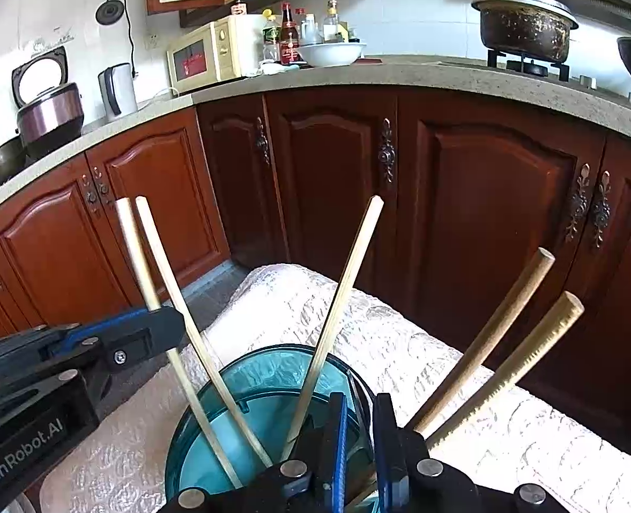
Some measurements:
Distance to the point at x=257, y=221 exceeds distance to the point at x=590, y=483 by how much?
With the point at x=590, y=483 set to zero depth, the point at x=257, y=221 sits at 40.1 inches.
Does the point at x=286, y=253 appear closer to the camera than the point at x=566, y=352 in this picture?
nope
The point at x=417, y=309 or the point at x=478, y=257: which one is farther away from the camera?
Given the point at x=417, y=309 and the point at x=478, y=257, the farther one from the lens is the point at x=417, y=309.
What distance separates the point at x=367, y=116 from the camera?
The camera is separated from the point at x=367, y=116 by 26.4 inches.
